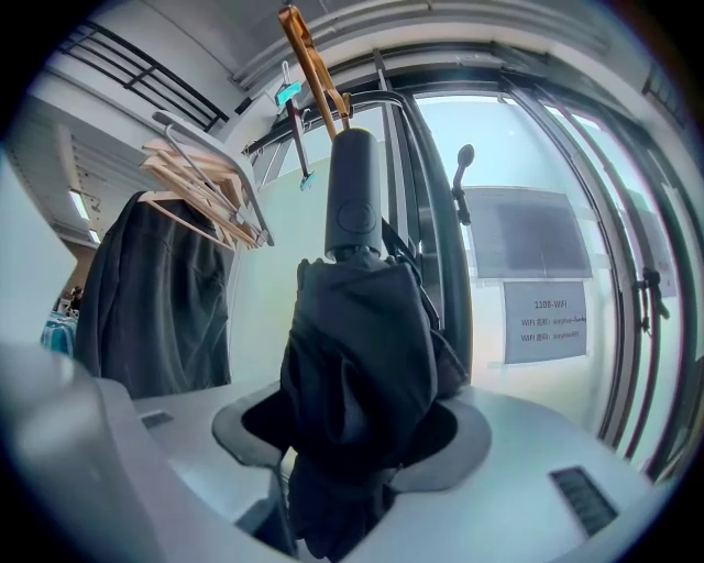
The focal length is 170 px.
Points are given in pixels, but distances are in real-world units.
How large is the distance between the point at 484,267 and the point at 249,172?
649 mm

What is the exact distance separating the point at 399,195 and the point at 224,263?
2.205ft

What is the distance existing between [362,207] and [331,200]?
0.020m

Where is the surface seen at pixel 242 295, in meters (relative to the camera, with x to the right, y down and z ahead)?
(-0.543, 0.051, 0.733)

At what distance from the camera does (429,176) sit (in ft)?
0.486

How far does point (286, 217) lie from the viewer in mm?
733

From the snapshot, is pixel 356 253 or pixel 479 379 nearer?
pixel 356 253

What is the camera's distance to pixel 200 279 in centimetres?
46.2

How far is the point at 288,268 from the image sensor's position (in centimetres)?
64.4

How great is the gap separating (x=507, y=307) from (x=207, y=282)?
922 millimetres

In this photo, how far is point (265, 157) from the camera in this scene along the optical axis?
939 millimetres

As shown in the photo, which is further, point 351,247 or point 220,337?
point 220,337

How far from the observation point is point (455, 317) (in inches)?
4.51

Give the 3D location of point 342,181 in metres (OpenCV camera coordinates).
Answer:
(-0.006, -0.065, 0.094)

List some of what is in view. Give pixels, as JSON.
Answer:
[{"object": "folded black umbrella", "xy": [354, 363]}]

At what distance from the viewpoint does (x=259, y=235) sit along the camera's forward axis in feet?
1.394

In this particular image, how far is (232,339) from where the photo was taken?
2.292ft

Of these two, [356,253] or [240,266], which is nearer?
[356,253]
